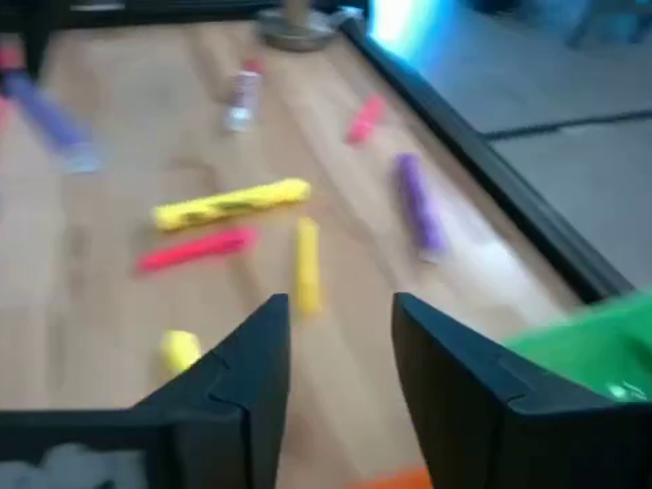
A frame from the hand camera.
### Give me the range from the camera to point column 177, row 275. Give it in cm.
About 30.6 cm

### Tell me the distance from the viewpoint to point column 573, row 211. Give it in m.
About 1.771 m

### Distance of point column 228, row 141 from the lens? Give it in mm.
About 414 mm

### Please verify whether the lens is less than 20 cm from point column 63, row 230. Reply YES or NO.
NO

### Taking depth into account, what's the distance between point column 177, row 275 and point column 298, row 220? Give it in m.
About 0.104 m

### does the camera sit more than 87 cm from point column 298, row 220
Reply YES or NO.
NO

